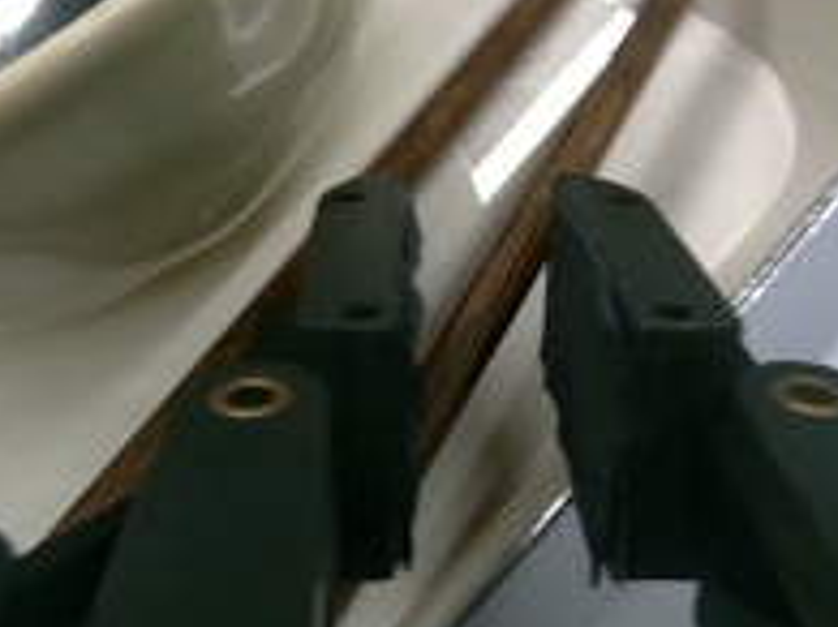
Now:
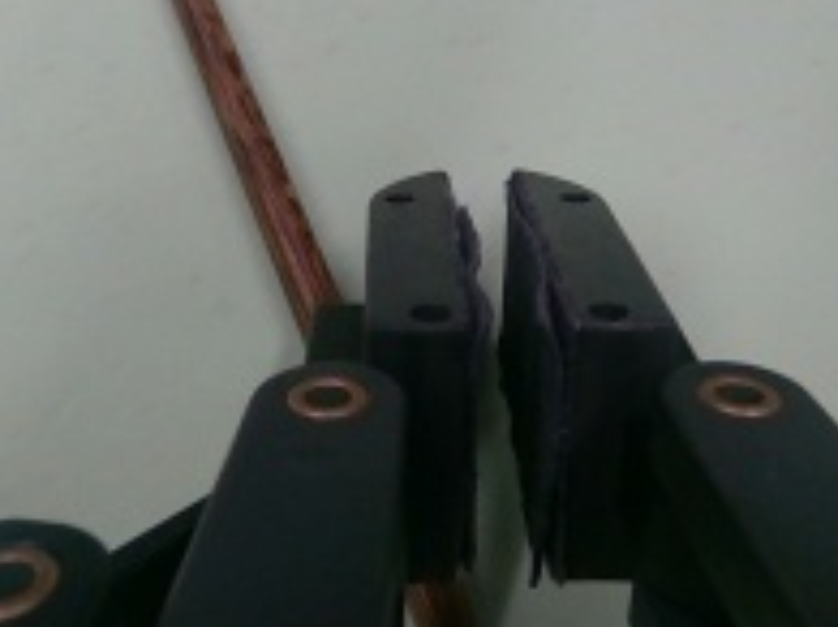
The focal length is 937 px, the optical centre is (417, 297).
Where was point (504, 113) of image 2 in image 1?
out of view
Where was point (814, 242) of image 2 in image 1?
out of view
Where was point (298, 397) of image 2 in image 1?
on the gripper
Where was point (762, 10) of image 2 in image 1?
out of view
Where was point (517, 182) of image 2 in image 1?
on the gripper
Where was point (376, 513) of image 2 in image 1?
on the gripper
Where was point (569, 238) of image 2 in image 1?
on the gripper
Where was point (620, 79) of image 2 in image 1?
out of view
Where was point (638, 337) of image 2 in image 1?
on the gripper
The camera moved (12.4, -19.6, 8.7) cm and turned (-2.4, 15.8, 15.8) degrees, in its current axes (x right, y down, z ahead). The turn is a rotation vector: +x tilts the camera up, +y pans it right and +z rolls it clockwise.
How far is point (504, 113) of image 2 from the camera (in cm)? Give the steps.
Same point in image 1: out of view, so can't triangulate
Depth by eye: about 12.3 cm
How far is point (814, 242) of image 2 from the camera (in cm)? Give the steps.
Same point in image 1: out of view, so can't triangulate
Depth by eye: about 11.6 cm
